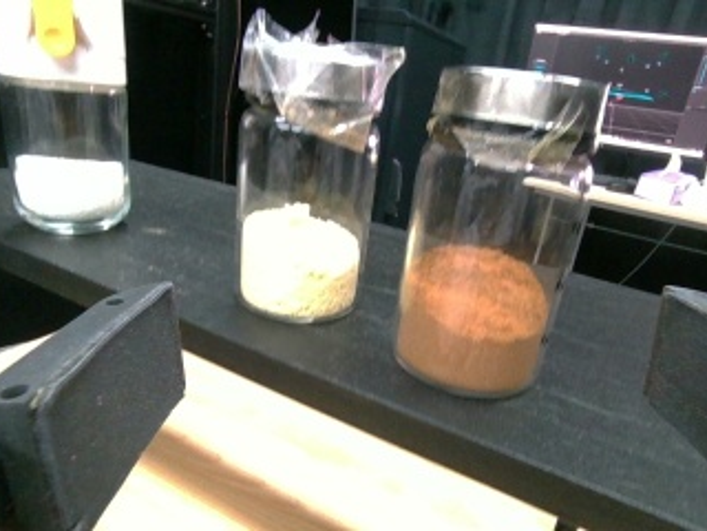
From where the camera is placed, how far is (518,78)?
5.25 inches

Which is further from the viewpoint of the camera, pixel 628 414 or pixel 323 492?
pixel 323 492

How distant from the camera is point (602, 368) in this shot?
198 mm

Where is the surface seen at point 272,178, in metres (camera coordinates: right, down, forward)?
(-0.031, -0.033, 0.185)

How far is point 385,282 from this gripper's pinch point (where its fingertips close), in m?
0.15

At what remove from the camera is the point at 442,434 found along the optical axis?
0.15 meters

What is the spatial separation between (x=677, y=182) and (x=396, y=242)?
4.100 ft

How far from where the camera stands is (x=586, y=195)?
0.15 m

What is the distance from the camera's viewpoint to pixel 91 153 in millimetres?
259

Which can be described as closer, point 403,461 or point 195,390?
point 403,461

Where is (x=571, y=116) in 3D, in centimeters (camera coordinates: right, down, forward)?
(6.3, -4.3, 13.5)

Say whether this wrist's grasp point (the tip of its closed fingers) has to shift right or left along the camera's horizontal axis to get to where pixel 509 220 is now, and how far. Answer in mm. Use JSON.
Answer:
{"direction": "right", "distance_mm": 35}

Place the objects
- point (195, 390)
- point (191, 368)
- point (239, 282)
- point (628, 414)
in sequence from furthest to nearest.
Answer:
point (191, 368), point (195, 390), point (239, 282), point (628, 414)

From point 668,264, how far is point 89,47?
185.1 centimetres

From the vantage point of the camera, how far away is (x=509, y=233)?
14.5 centimetres

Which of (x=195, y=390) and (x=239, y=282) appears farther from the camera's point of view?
(x=195, y=390)

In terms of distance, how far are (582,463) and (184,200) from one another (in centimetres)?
32.0

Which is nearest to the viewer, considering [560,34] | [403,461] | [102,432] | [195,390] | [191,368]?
[102,432]

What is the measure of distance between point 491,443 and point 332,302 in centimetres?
8.9

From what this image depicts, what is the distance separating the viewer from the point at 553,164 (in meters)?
0.14

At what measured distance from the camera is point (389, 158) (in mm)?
1579

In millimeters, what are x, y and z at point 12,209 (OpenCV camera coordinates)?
(-213, -35, 304)

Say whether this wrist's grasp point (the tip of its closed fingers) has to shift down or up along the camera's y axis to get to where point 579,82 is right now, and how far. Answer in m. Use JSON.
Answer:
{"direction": "up", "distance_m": 0.060}

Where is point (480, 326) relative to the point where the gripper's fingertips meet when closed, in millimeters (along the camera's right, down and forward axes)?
(30, 12, 45)

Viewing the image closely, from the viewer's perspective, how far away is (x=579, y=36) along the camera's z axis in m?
1.54

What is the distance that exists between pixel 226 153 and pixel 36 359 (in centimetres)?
151.7

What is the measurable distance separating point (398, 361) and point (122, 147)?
0.20m
